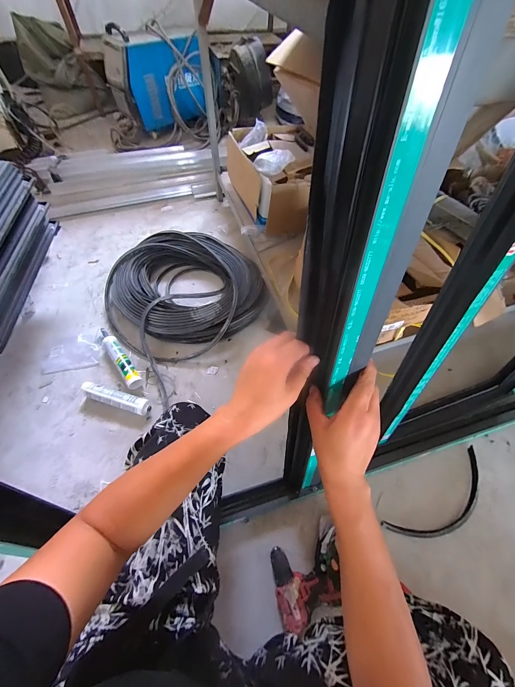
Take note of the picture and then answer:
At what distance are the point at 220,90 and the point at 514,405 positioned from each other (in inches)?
99.86

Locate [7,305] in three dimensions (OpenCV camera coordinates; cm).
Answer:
(-70.8, -10.9, 74.5)

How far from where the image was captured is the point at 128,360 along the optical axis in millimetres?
896

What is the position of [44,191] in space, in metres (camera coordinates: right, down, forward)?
(-1.183, -0.843, 1.459)

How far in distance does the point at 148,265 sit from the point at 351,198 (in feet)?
3.61

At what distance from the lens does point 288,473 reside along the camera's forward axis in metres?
0.71

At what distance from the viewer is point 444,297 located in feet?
1.49

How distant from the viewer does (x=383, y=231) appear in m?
0.19

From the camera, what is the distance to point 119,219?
1378 mm

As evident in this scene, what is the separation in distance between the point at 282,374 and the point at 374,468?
653mm

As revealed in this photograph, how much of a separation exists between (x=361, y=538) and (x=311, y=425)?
0.12 m

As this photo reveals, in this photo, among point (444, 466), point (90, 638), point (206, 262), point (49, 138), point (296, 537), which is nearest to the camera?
point (90, 638)

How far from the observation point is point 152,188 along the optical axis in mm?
1521

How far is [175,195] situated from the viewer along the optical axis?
4.938 feet

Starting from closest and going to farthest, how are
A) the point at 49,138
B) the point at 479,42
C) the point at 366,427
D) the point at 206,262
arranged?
the point at 479,42, the point at 366,427, the point at 206,262, the point at 49,138

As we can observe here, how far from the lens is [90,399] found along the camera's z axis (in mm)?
853

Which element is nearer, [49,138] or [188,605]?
[188,605]

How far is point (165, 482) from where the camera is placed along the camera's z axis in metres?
0.29

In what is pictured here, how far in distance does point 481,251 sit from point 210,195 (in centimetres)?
144.4

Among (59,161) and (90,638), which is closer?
(90,638)

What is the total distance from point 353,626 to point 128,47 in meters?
2.44

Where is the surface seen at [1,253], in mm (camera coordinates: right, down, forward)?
(-696, -246, 716)

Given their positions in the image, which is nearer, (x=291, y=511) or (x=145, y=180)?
(x=291, y=511)
